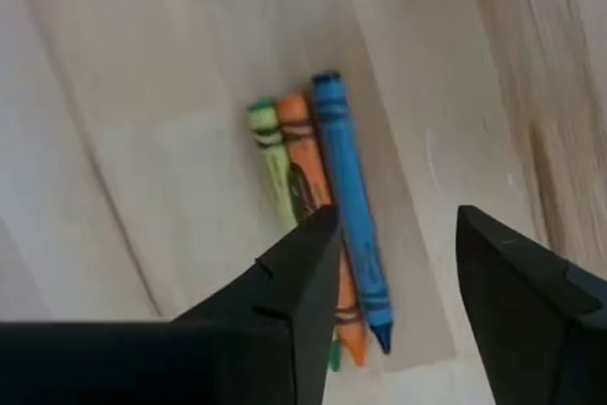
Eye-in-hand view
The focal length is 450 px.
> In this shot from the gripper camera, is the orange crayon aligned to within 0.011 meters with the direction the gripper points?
No
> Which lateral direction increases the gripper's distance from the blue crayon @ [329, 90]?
Right
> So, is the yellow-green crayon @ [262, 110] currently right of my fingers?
No
